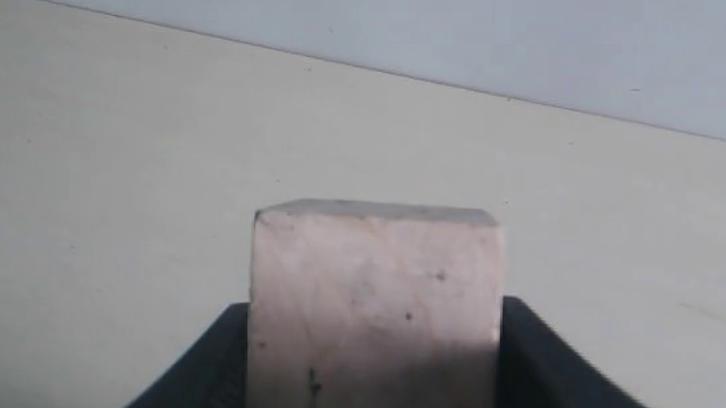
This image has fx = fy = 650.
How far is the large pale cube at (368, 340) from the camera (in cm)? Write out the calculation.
Actual size ~ 3.7 cm
Edge pixels: (249, 333), (496, 349)
Apparent size = sqrt((496 - 249)**2 + (349 - 333)**2) = 248 px
Depth = focal length * actual size / apparent size = 650 * 3.7 / 248 = 9.7 cm
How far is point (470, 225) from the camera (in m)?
0.10
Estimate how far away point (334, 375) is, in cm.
9.8
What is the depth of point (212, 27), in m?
0.64
